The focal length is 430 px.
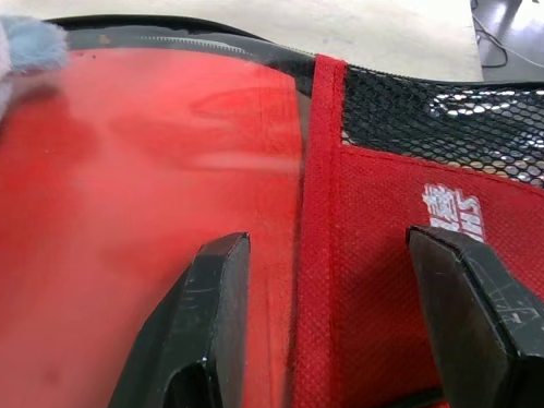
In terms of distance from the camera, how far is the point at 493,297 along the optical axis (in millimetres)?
68

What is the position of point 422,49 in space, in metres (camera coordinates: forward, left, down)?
(0.203, -0.073, -0.075)

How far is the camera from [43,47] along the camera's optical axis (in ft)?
0.421

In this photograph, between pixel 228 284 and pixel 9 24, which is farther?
pixel 9 24

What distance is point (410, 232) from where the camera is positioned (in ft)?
0.335

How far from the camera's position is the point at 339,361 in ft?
0.295

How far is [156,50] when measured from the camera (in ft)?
0.550

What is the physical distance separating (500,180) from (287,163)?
6.5 cm

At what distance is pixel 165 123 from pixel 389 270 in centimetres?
8.5

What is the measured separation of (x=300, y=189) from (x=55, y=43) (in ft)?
0.286

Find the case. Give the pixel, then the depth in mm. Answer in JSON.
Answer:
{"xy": [396, 204], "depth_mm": 115}

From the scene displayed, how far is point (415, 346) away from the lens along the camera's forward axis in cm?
9.2

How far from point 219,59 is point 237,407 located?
5.01 inches

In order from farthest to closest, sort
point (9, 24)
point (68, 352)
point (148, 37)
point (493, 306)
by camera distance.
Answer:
point (148, 37) > point (9, 24) > point (68, 352) > point (493, 306)

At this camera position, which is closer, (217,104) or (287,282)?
(287,282)

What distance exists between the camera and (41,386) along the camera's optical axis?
91mm

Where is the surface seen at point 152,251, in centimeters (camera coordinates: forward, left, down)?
(11.3, 3.1, 1.2)

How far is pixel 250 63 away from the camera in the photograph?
0.164m
